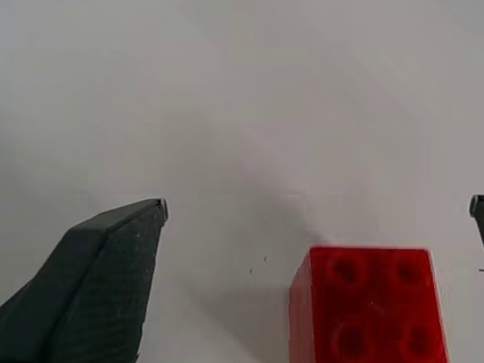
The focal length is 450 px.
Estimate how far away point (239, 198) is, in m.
0.152
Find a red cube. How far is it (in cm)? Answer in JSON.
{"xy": [374, 316], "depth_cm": 10.4}
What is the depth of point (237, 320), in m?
0.130
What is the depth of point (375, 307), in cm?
10.5
